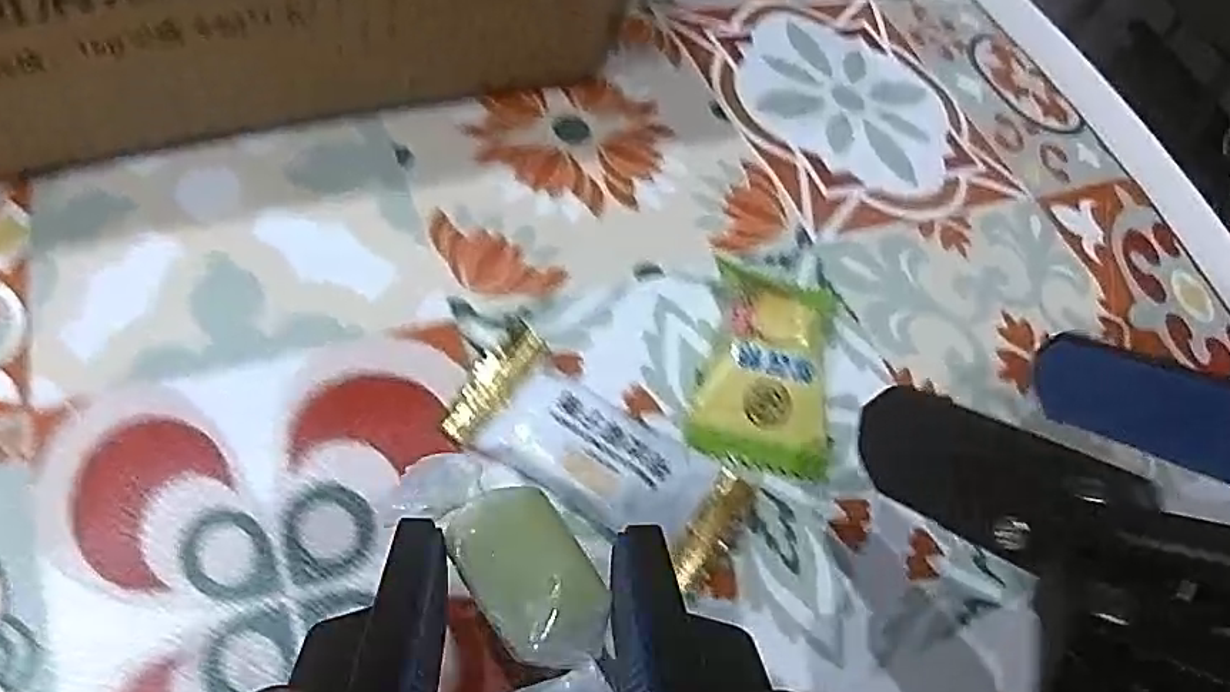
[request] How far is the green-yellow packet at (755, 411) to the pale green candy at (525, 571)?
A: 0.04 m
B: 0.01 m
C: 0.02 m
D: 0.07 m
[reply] D
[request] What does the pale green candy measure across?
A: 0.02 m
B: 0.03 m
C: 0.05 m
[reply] A
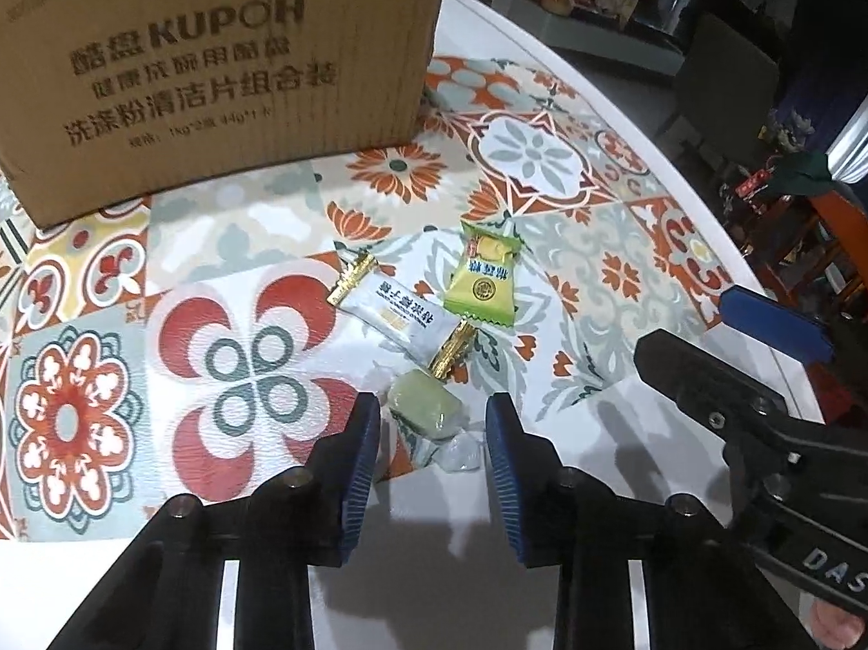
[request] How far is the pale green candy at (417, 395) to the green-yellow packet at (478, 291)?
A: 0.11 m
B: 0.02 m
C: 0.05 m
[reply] C
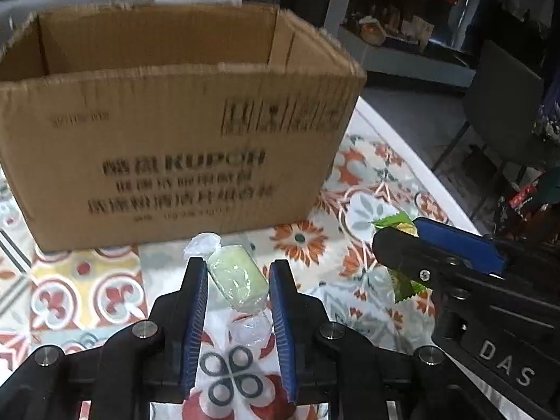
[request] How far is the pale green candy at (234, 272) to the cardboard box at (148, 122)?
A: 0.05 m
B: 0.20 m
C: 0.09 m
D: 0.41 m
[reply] C
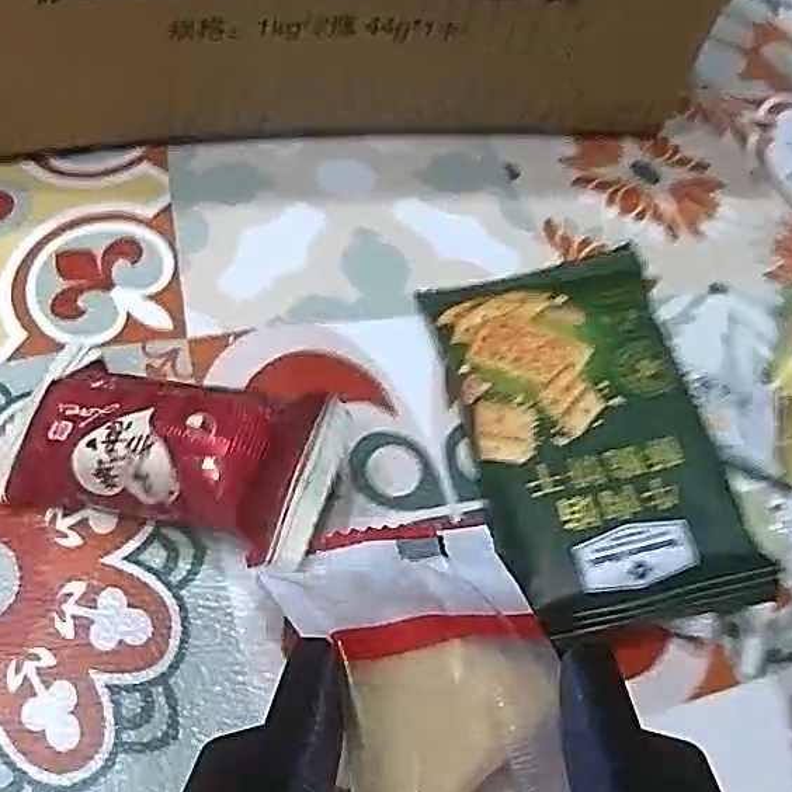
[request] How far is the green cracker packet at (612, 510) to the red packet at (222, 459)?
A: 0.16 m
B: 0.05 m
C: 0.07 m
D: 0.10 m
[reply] C
